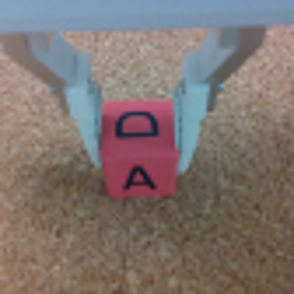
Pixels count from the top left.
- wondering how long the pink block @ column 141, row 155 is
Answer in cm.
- around 4.6 centimetres
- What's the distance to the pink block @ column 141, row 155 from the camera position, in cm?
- around 16.6 centimetres
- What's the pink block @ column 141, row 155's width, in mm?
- around 32 millimetres
